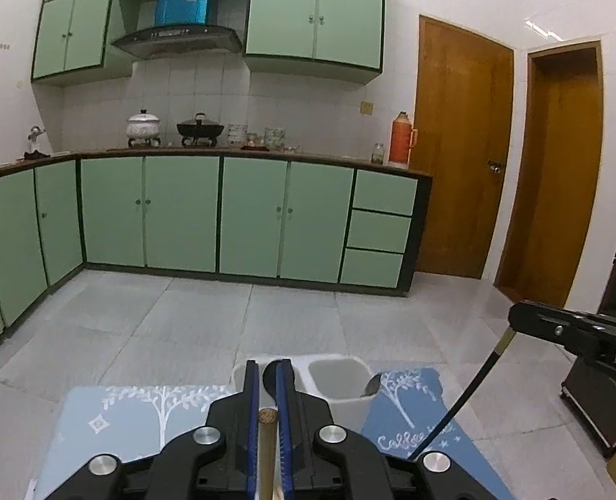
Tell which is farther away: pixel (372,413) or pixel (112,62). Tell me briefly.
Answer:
Pixel (112,62).
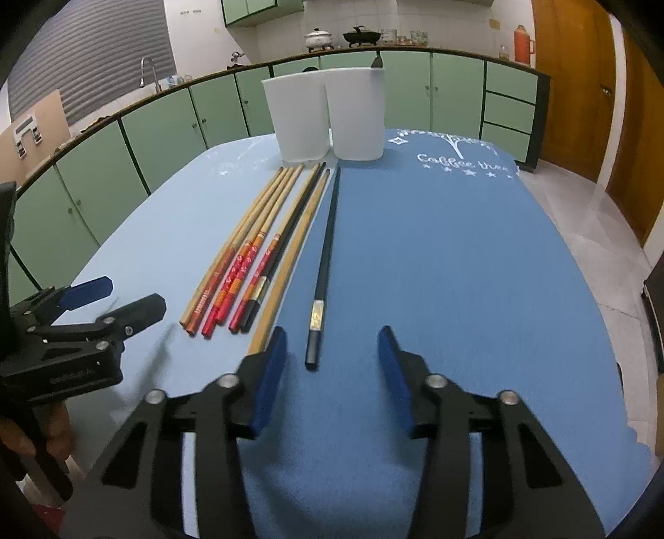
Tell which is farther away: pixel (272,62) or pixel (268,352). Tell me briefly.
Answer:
Pixel (272,62).
